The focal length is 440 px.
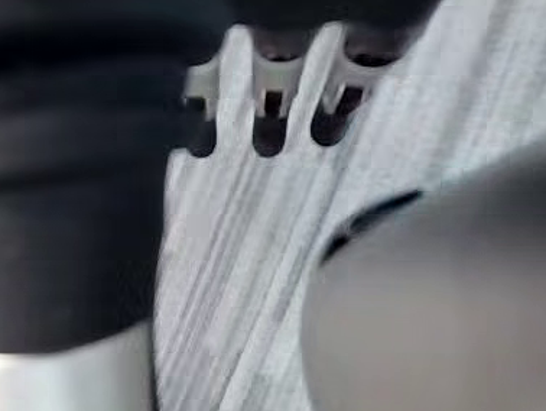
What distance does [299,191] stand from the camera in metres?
0.631

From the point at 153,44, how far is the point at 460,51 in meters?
0.643

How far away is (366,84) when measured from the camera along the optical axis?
0.517 ft

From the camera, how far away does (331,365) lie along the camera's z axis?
15.1 centimetres

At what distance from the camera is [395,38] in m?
0.082

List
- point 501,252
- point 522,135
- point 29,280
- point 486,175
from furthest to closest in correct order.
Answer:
point 522,135, point 486,175, point 501,252, point 29,280

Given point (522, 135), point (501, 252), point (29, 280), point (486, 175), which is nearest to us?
point (29, 280)

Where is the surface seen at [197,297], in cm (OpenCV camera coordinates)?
(-11.3, 13.7, 63.6)

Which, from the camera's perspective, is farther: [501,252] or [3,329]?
[501,252]

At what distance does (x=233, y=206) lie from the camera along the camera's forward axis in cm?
65.6

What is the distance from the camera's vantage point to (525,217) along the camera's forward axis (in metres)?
0.110

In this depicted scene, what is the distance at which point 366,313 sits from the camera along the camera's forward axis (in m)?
0.140

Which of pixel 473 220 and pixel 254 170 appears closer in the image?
pixel 473 220

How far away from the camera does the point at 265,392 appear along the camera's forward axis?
574mm

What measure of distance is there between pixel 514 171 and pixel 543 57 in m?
0.546

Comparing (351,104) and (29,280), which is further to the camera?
(351,104)

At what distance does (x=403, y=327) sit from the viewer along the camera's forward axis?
12.5 centimetres

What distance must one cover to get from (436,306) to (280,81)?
0.237 ft

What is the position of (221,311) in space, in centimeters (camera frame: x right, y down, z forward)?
(-7.4, 15.4, 62.0)

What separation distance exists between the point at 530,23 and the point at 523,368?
24.37 inches

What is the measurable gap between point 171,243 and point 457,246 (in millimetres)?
590

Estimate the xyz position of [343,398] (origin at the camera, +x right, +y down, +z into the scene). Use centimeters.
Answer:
(2.3, 6.4, 14.3)
